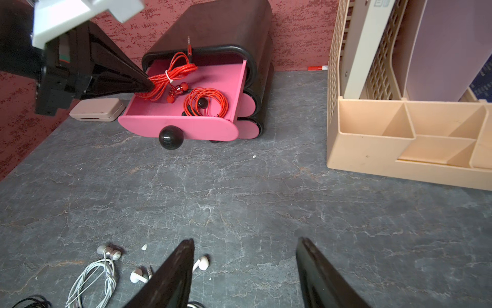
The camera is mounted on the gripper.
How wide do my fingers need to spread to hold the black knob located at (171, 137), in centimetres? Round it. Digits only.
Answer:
3
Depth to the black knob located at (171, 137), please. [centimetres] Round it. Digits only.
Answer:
22
